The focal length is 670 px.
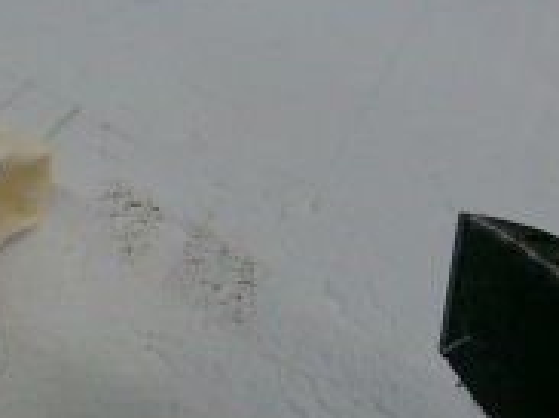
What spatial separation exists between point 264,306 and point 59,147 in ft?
0.247

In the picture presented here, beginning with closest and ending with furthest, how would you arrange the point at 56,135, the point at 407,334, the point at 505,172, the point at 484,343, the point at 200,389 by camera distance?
the point at 484,343
the point at 200,389
the point at 407,334
the point at 56,135
the point at 505,172

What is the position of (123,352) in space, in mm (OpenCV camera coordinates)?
(-35, 33, 146)

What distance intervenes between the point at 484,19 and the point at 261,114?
0.356 feet

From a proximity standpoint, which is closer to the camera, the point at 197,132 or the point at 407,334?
the point at 407,334

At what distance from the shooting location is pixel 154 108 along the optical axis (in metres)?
0.203

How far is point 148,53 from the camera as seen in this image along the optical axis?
22.1 cm

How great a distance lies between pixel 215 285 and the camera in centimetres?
16.4

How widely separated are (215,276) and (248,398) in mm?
33

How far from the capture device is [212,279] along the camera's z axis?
165 millimetres

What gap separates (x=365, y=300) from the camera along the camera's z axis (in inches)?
6.73

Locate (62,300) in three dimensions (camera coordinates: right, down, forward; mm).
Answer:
(-52, 22, 152)

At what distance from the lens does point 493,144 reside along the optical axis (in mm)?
222

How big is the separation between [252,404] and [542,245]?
0.076 m

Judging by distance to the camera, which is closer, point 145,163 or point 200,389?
point 200,389

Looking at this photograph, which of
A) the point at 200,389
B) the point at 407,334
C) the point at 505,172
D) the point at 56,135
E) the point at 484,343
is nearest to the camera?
the point at 484,343

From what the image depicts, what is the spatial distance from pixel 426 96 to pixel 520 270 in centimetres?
15.0

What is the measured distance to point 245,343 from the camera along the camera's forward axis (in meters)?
0.155

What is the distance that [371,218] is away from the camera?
0.190 m

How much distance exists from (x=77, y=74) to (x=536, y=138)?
14.6cm

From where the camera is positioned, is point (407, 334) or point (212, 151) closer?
point (407, 334)

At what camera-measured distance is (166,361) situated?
0.147 m

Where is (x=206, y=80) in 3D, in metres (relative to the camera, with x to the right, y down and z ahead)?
(-0.024, -0.042, 0.217)
